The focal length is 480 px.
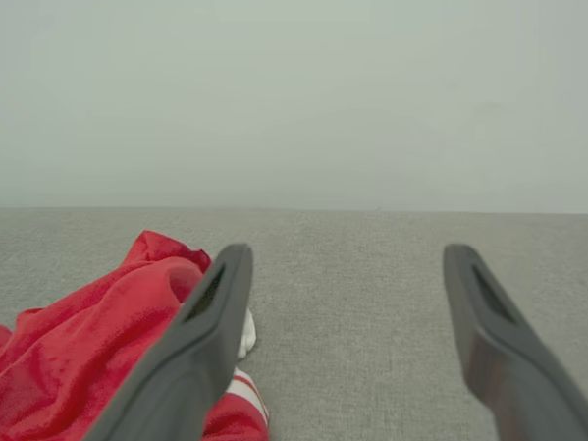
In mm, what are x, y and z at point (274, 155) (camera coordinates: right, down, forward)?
(-27, -93, 692)

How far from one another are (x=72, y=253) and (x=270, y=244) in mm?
183

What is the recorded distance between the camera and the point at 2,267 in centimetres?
44.8

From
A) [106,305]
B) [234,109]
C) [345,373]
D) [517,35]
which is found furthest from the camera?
[234,109]

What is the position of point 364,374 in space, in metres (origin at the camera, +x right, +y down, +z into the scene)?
(0.045, 0.099, 0.302)

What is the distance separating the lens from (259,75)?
641 millimetres

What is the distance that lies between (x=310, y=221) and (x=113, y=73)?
37.2 cm

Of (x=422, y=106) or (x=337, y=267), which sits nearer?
(x=337, y=267)

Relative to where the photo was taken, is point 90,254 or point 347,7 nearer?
point 90,254

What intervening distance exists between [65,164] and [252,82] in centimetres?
32.2

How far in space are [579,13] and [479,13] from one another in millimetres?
119

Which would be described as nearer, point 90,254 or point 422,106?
point 90,254

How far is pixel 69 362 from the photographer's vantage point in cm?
22.2

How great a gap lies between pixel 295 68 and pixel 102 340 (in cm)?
48.5

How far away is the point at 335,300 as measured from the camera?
369 millimetres

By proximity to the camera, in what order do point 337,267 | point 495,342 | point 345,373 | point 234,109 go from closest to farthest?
point 495,342
point 345,373
point 337,267
point 234,109

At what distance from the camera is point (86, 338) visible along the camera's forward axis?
22.8 cm

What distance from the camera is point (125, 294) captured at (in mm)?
241

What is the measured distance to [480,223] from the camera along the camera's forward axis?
475 mm

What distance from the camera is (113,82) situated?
0.678 m

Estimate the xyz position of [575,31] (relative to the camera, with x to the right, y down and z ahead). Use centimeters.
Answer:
(34.3, -23.1, 55.3)

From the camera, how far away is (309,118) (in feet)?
2.157

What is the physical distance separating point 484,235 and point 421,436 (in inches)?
9.57
